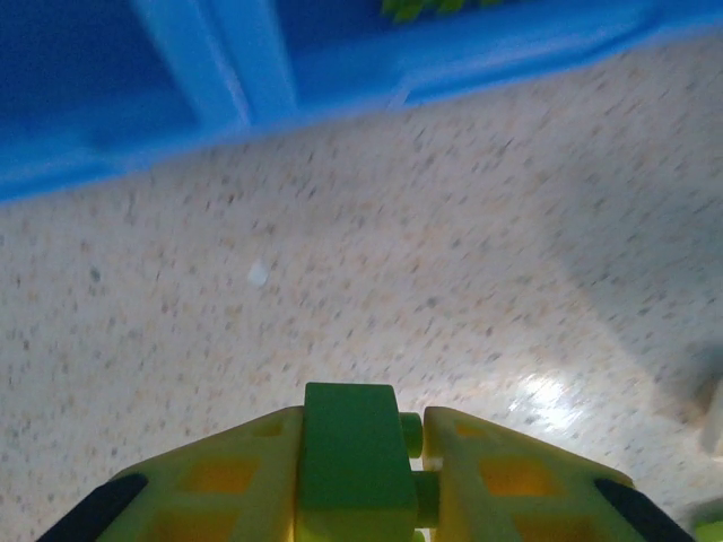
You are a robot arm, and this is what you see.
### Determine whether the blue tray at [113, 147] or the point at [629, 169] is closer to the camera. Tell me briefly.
The blue tray at [113, 147], by the look of it.

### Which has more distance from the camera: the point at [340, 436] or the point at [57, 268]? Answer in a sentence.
The point at [57, 268] is further away.

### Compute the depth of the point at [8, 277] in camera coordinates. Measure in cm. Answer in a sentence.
I'd estimate 17.1 cm.

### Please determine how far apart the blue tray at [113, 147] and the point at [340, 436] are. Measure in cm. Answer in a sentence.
I'd say 9.4 cm.

